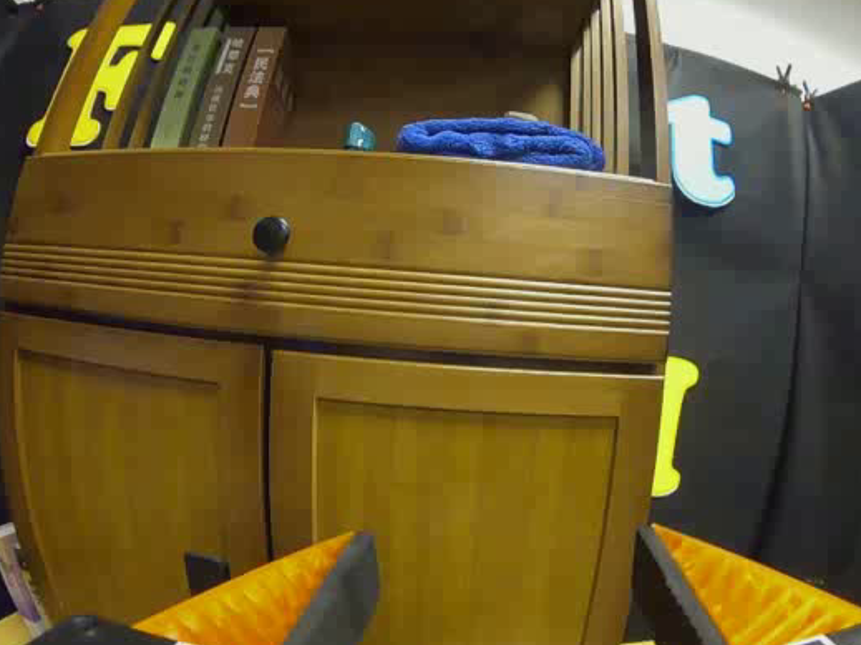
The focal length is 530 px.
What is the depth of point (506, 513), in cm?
34.1
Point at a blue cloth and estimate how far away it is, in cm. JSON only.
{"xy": [515, 140], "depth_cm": 45.1}
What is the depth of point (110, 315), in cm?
30.9
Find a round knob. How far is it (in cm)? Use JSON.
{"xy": [271, 231], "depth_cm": 32.0}
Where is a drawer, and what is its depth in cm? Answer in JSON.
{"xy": [463, 256], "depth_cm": 35.1}
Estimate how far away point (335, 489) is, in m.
0.329
